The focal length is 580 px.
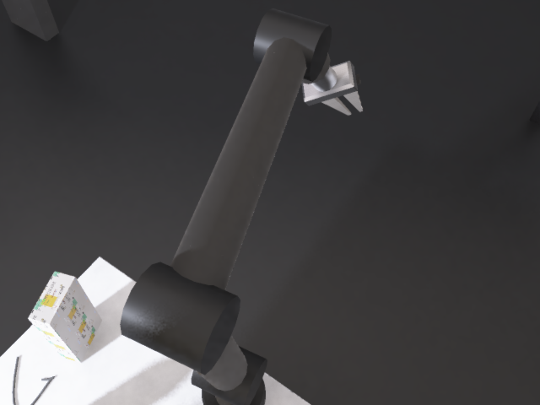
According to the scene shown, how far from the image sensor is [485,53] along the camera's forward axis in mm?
2375

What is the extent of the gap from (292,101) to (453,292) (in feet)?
3.993

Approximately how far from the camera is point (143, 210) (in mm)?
1949

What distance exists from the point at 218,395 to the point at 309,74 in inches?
19.11

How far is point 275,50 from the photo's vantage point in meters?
0.793

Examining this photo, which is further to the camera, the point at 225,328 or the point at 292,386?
the point at 292,386

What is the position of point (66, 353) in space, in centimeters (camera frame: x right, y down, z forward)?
(-35.1, 25.9, 100.0)

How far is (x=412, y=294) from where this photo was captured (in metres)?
1.774

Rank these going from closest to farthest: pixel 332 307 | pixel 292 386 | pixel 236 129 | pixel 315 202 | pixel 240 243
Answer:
pixel 240 243
pixel 236 129
pixel 292 386
pixel 332 307
pixel 315 202

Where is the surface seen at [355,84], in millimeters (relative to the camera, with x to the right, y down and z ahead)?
(140, -192, 949)

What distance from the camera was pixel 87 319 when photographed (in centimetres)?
101.1

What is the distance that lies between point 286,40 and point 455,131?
149.4 cm

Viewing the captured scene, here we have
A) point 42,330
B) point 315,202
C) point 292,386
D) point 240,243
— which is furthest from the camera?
point 315,202

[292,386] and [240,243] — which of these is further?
[292,386]

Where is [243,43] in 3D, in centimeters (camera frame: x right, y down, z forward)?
(-11.0, -66.1, 241.3)

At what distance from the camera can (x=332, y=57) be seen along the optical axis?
2363 mm

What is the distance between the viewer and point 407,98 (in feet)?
7.333

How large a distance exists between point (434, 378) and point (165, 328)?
1286mm

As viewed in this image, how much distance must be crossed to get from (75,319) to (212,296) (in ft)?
1.660

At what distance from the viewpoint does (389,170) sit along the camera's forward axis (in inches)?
80.30

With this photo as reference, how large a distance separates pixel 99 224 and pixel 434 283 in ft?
3.588

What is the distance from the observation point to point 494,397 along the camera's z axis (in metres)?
1.600

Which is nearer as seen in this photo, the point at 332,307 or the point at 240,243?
the point at 240,243
